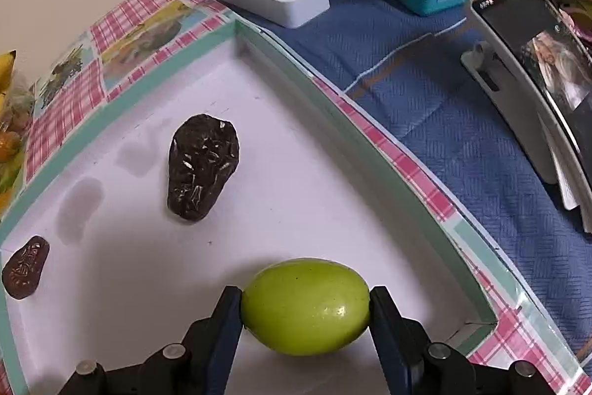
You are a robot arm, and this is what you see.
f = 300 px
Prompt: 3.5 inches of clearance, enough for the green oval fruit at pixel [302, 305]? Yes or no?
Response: yes

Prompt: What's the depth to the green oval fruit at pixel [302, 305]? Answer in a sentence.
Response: In camera coordinates, the green oval fruit at pixel [302, 305] has a depth of 4.0 inches.

